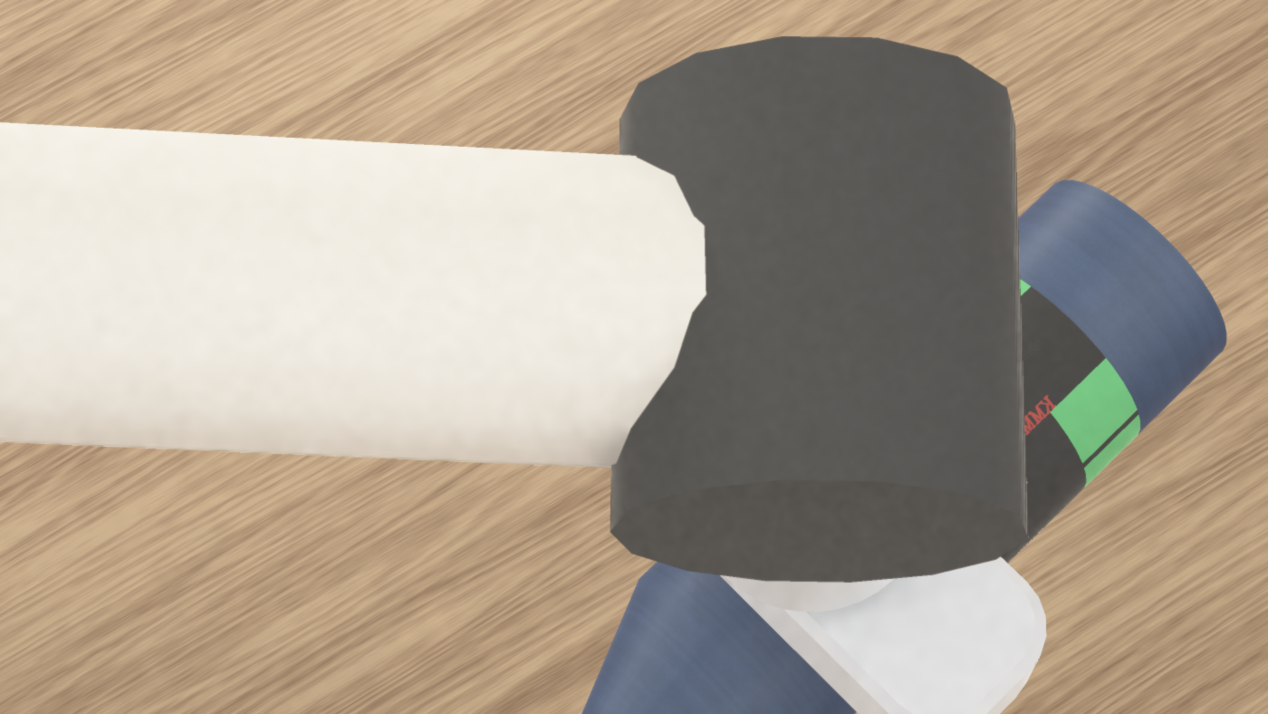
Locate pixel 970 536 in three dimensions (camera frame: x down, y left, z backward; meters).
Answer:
(0.037, -0.070, -0.509)

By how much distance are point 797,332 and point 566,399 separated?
0.049m

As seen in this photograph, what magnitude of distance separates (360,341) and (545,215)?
0.045 m

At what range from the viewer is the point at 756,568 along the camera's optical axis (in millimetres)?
540

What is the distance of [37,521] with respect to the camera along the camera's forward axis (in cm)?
111.7

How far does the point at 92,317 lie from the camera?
0.482m

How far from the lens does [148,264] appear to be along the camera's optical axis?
48.2cm

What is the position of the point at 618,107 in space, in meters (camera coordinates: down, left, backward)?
(-0.120, 0.008, -1.181)

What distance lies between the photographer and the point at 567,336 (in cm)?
48.9

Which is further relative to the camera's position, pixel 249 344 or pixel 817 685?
pixel 817 685

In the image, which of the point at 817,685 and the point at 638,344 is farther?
the point at 817,685

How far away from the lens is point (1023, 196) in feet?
3.826

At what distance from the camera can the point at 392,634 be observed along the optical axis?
1.100m

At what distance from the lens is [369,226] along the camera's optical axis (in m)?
0.489

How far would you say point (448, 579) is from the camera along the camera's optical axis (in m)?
1.108

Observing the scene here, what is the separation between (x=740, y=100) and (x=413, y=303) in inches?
3.09

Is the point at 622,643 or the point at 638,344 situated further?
the point at 622,643

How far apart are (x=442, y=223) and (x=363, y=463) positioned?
0.645 meters

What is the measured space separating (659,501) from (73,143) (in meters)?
0.139

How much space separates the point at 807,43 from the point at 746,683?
275mm

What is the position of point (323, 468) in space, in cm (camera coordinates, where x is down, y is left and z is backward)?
(5.1, 14.2, -112.5)
